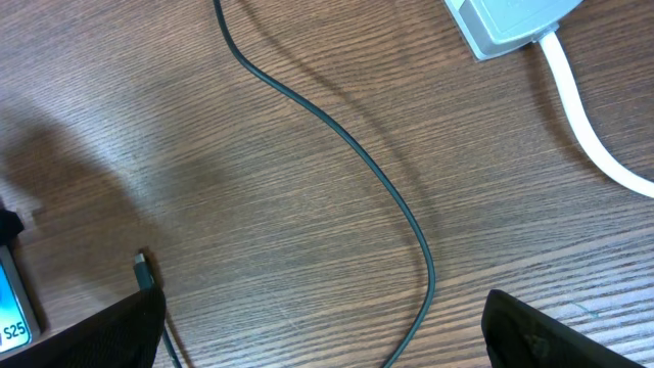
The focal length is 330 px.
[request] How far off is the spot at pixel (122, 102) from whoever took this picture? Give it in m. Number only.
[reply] 0.223
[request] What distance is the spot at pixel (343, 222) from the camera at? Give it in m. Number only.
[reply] 0.204
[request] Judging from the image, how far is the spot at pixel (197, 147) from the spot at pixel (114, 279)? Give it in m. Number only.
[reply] 0.110
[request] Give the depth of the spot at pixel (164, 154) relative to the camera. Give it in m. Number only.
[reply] 0.220
